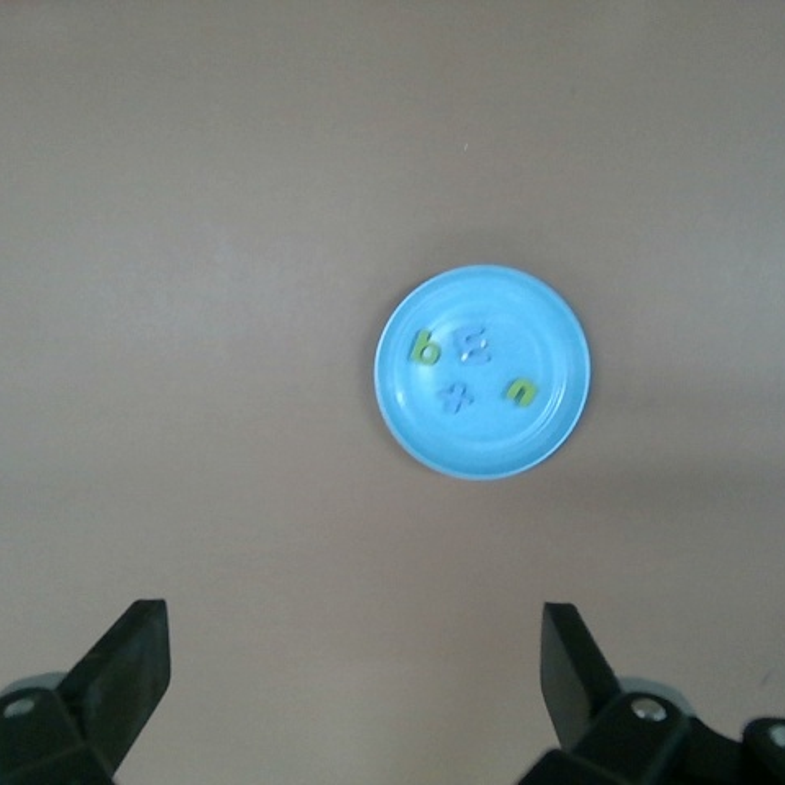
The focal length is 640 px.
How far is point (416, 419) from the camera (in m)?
0.618
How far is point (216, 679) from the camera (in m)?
0.673
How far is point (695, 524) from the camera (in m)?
0.618
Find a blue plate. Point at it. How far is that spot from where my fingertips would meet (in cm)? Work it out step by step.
Where the fingertips would meet: at (354, 639), depth ≈ 16.4 cm
Blue plate: at (481, 358), depth ≈ 61.2 cm
Forward = object depth − fingertip depth = 61.2 − 16.4 = 44.8 cm
Right of the fingertips ≈ 9.4 cm
Down from the fingertips ≈ -10.1 cm
Distance = √(forward² + right² + down²) = √(44.8² + 9.4² + (-10.1)²) = 46.9 cm
